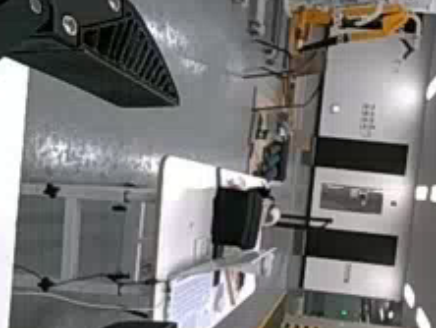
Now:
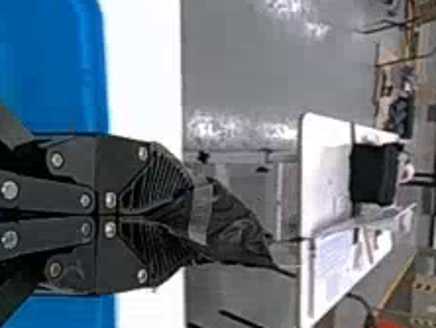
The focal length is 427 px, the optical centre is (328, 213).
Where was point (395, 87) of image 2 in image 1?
[271, 131]
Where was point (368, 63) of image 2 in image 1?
[245, 106]
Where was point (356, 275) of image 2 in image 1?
[215, 317]
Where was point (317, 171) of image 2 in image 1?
[177, 213]
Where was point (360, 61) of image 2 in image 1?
[237, 104]
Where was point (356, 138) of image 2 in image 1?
[221, 182]
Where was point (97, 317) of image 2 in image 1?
out of view
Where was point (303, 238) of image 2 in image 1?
[158, 280]
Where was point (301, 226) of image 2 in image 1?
[156, 268]
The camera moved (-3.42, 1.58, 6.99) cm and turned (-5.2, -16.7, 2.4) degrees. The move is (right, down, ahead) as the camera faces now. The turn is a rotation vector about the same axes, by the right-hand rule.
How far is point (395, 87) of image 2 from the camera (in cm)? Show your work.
In image 1: (271, 131)
Lens distortion: small
Corrected for the turn = (271, 131) rotated by (5.2, 16.7, -2.4) degrees = (392, 89)
Parallax in x = 392 - 395 = -3 px, too small to triangulate
Depth by eye ~ 494.8 cm
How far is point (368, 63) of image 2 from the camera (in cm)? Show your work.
In image 1: (245, 106)
Lens distortion: small
Corrected for the turn = (245, 106) rotated by (5.2, 16.7, -2.4) degrees = (365, 67)
Parallax in y = 67 - 63 = 4 px, too small to triangulate
Depth by eye ~ 410.5 cm
